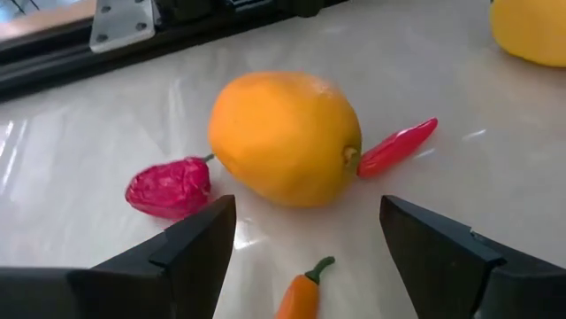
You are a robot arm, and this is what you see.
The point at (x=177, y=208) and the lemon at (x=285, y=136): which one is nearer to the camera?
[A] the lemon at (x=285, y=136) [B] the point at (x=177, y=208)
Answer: [A] the lemon at (x=285, y=136)
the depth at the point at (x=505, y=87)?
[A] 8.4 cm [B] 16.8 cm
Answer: [B] 16.8 cm
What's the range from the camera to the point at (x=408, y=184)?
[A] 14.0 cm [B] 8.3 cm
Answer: [A] 14.0 cm
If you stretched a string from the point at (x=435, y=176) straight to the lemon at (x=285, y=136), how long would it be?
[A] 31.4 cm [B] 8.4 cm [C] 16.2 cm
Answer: [B] 8.4 cm
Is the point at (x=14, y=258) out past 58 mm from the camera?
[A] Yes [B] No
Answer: [A] Yes
